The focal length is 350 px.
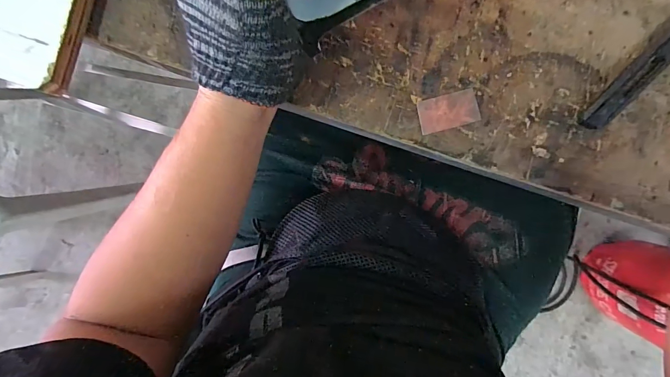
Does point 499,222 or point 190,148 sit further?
point 499,222

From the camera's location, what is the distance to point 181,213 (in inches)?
9.54

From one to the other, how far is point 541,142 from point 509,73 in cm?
5.8

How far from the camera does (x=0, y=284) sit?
1.100 m

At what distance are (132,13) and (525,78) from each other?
0.304 metres

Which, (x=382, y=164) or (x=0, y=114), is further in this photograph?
(x=0, y=114)

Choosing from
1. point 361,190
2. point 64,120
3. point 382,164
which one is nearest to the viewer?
point 361,190

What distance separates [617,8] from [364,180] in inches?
11.21

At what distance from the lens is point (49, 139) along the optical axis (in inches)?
41.75

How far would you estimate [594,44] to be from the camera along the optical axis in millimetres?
263

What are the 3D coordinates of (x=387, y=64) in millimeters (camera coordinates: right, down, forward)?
(40, -95, 267)

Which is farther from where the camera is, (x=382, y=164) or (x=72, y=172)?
(x=72, y=172)

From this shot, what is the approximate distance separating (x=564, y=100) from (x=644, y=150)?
0.072 m

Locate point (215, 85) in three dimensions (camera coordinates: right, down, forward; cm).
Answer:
(-7.1, -6.1, 20.8)

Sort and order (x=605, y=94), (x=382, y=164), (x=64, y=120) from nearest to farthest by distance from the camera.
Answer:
(x=605, y=94) → (x=382, y=164) → (x=64, y=120)

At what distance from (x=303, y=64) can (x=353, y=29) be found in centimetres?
4.6

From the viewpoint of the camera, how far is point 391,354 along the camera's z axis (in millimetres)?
305

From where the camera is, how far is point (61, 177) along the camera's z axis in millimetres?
1079

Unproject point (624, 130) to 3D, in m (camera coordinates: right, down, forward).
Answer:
(0.221, -0.044, 0.267)

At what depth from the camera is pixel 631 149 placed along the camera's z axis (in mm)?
269

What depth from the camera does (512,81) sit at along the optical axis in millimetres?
266

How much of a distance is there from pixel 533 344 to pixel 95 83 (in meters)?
1.561

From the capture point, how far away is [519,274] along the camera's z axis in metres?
0.459
